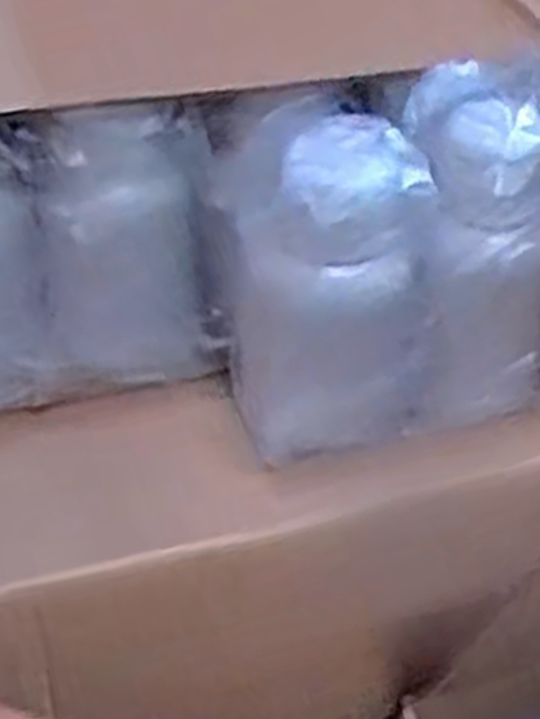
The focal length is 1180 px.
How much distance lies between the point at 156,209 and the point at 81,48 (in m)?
0.272

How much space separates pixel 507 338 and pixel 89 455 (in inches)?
13.25

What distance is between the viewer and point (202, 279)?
95.6 cm

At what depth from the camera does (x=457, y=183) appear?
810mm

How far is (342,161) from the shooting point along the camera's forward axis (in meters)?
0.787

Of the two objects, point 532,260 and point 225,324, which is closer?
point 532,260

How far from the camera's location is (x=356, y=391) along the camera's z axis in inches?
34.81

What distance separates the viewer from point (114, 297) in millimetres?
926

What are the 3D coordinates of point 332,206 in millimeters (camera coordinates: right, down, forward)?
(41, -100, 775)

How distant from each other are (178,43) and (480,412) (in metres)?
0.452

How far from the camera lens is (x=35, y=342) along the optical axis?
91.5 centimetres

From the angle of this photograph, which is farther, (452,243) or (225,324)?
(225,324)

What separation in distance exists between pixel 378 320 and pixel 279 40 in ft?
1.275

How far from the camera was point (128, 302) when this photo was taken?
0.933m

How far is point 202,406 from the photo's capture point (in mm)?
933

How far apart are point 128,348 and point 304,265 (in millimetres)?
200

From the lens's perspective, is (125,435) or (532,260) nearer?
(532,260)

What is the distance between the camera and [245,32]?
3.641ft

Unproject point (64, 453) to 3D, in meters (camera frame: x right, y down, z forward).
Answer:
(-0.158, 0.074, 0.932)

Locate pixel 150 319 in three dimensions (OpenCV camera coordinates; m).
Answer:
(-0.094, -0.031, 0.946)

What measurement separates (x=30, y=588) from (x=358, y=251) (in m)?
0.382
